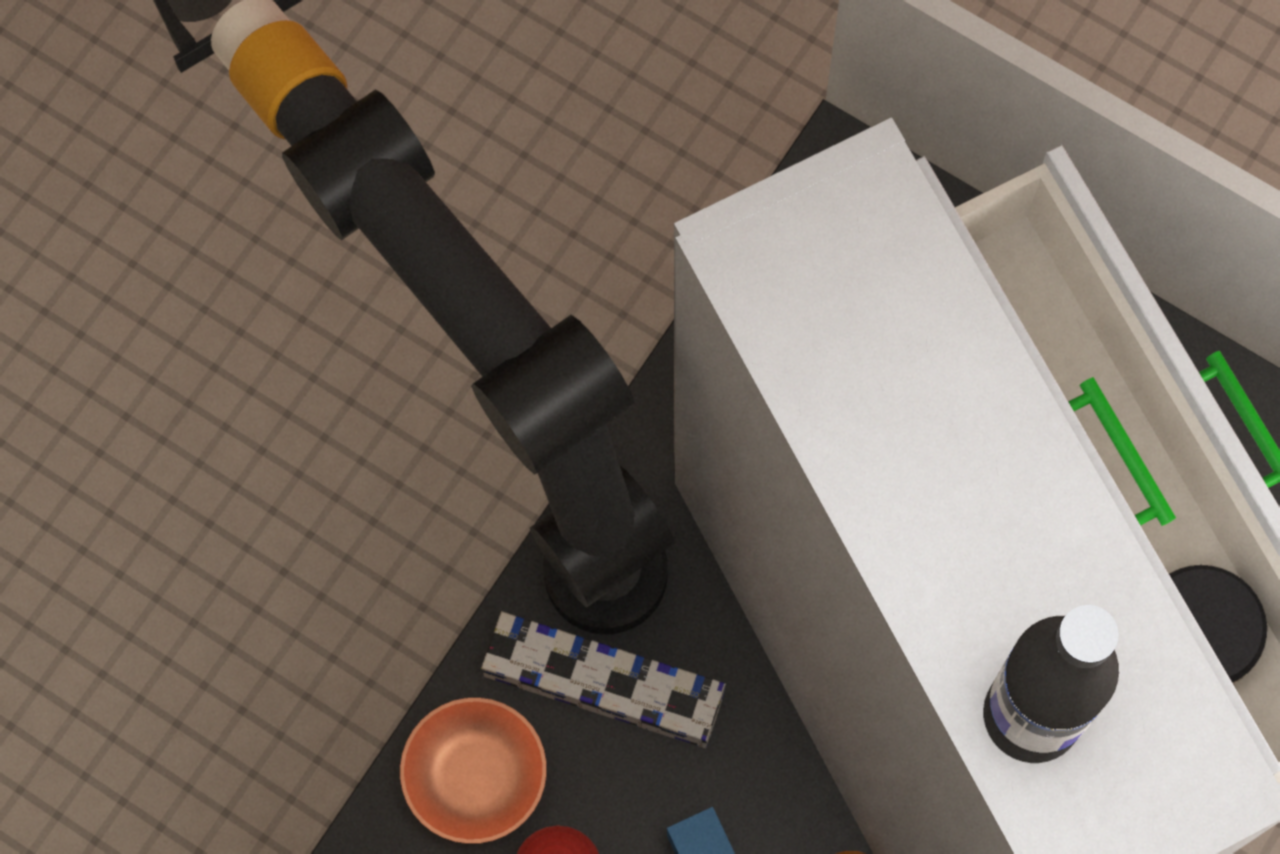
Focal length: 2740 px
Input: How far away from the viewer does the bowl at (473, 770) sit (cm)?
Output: 223 cm.
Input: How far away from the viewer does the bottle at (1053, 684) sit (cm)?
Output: 147 cm.
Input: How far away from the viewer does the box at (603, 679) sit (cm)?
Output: 221 cm.
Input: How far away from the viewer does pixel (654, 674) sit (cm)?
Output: 222 cm.
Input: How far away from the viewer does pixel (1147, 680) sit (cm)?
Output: 165 cm.
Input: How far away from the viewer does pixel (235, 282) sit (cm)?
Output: 310 cm.
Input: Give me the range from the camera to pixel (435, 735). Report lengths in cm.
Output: 223 cm.
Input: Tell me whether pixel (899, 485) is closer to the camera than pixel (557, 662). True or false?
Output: True.
